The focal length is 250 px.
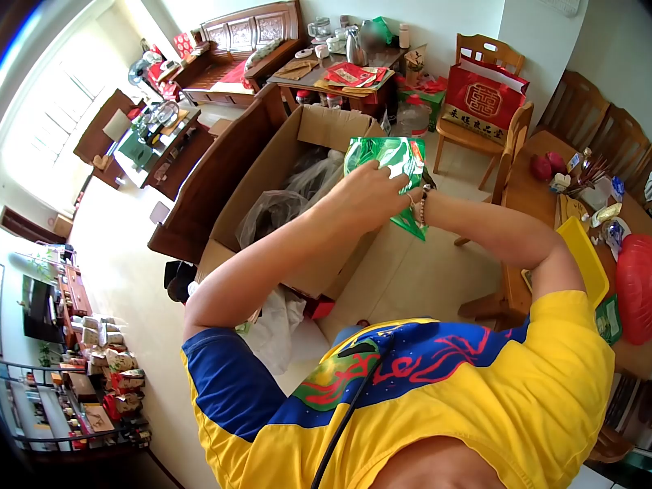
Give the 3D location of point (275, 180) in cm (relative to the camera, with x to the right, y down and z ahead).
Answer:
(-22.0, -27.6, 104.7)

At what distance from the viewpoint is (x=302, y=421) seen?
0.20m

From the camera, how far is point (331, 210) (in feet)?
0.94

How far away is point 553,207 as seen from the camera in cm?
63.6

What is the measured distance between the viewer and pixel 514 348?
20.6cm

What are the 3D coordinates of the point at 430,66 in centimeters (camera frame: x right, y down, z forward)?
(74.1, -133.5, 138.2)

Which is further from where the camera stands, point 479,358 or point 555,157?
point 555,157

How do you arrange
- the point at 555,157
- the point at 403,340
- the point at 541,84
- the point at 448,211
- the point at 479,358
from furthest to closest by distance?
the point at 541,84
the point at 555,157
the point at 403,340
the point at 448,211
the point at 479,358

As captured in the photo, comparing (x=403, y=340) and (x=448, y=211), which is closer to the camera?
(x=448, y=211)

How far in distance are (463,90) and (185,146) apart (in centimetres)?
223.3

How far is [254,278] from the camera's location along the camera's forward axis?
0.28 meters

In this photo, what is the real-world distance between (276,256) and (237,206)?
2.146ft

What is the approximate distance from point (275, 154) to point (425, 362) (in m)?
0.91

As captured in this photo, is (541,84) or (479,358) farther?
(541,84)

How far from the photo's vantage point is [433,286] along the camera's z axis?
1363 mm

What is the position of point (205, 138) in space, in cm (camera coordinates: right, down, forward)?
(-111.8, -95.5, 194.1)

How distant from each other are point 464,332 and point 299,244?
0.28 m

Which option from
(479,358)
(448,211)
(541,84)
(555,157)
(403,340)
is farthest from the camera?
(541,84)

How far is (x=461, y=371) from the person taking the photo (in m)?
0.22

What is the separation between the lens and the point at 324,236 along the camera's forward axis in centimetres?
28.7

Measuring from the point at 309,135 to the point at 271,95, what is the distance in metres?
0.24

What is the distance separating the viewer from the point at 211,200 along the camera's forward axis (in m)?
0.86

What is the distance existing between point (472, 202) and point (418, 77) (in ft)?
5.42
